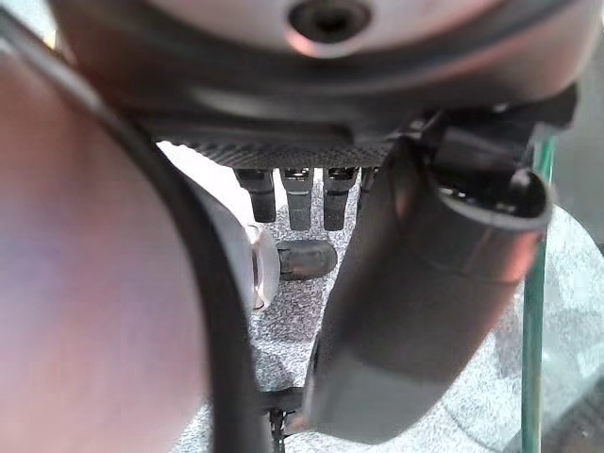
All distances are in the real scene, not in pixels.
[INFO] the point at (386, 375) to the point at (514, 248) straight line: 46 millimeters
[INFO] the point at (386, 375) z distance from camera: 80 millimeters
[INFO] viewer distance to the point at (514, 248): 58 millimeters
